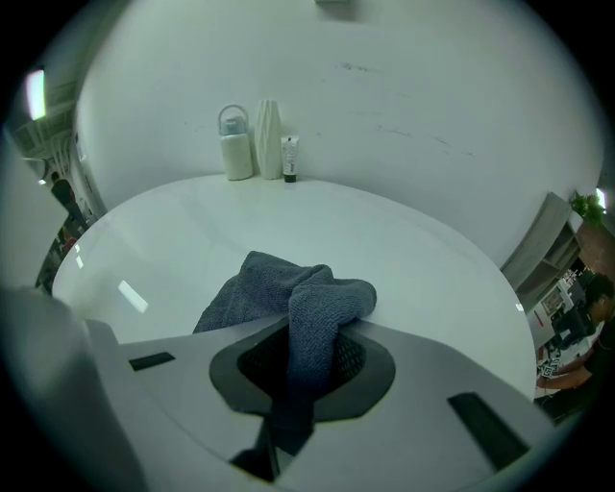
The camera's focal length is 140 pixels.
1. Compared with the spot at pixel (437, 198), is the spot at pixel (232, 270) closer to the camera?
yes
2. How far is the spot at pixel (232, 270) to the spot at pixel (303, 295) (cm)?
~10 centimetres
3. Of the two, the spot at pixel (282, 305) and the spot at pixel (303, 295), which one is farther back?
the spot at pixel (282, 305)
